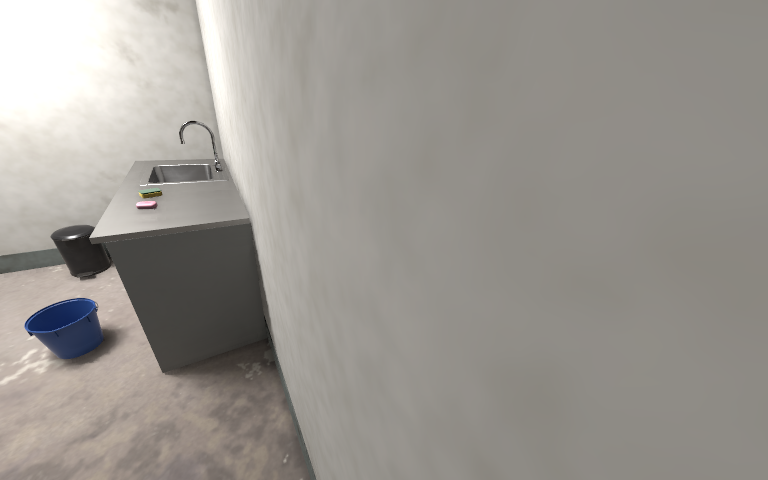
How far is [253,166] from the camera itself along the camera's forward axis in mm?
1045

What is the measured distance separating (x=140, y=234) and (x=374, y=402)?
4.596ft

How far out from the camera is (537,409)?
0.568ft

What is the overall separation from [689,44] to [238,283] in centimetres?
181.2

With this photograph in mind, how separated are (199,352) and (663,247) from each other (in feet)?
6.90

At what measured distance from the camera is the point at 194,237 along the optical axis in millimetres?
1364

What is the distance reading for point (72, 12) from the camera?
182.3 centimetres

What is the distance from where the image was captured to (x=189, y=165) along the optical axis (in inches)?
87.13

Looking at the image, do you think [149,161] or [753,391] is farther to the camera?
[149,161]

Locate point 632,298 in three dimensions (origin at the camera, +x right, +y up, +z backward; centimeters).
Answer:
(11.1, -2.6, -12.2)

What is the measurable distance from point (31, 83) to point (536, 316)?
322.6cm

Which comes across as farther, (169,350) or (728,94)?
(169,350)

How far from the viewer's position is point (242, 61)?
844 mm

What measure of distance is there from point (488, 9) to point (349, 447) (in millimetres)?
726

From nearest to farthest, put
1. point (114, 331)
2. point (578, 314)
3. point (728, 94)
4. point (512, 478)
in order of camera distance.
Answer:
point (728, 94), point (578, 314), point (512, 478), point (114, 331)

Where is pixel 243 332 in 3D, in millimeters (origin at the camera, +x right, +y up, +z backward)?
(-912, -600, -1767)

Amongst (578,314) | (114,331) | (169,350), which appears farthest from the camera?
(114,331)

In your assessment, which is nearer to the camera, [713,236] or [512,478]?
[713,236]

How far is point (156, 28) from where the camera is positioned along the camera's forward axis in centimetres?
205.0

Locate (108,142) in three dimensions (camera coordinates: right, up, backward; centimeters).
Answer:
(-221.1, 78.3, -218.5)

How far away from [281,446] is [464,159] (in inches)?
65.44

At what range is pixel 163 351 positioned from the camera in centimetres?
154.2

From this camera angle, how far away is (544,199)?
0.480 feet
